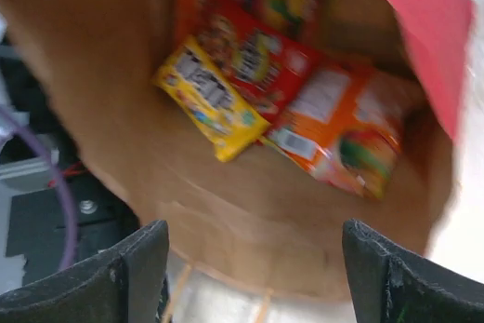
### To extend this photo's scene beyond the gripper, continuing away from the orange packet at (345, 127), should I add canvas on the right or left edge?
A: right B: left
B

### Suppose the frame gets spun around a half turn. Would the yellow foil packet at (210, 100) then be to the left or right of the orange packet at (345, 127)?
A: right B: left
A

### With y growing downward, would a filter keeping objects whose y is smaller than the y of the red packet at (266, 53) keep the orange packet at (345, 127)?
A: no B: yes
A

